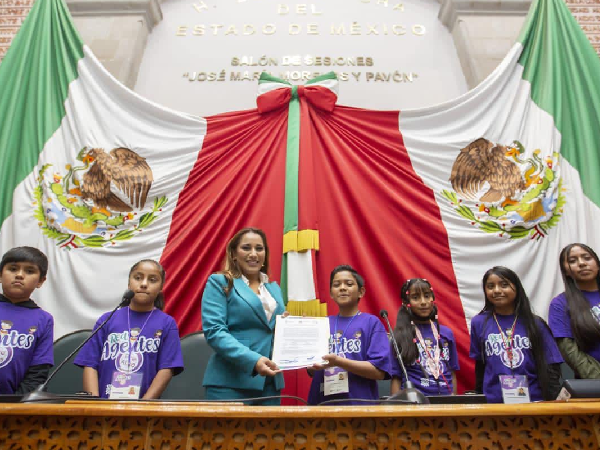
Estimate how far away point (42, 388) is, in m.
1.18
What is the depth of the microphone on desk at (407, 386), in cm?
120.4
